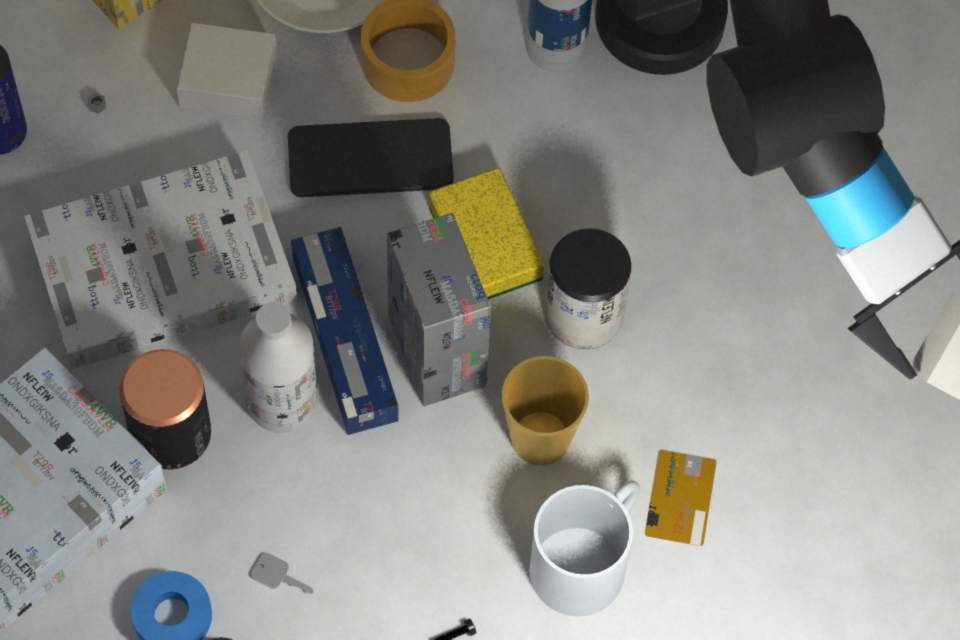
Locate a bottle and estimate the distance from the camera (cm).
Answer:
[279, 369], 236.7 cm

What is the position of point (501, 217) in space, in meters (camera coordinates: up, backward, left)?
(0.096, -2.549, -0.020)

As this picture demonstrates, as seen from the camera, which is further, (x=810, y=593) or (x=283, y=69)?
(x=283, y=69)

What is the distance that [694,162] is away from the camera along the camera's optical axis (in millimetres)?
2615

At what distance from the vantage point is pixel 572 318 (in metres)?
2.471

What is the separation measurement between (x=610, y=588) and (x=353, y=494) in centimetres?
25.6

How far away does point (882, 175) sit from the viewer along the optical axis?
2.091m

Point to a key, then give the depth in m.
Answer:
(275,573), 2.425 m

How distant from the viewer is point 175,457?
2439 millimetres

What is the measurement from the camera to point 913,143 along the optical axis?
2629mm

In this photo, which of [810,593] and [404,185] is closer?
[810,593]

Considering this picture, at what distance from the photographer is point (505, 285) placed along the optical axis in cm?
253.4

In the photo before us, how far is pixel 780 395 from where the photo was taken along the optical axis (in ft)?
8.245

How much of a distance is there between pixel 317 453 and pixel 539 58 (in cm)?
45.9

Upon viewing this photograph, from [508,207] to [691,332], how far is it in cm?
20.8

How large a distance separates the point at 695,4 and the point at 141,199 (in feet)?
1.840

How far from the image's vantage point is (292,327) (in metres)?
2.359

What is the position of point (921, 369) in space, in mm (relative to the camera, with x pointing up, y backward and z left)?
(-39, -2163, -352)
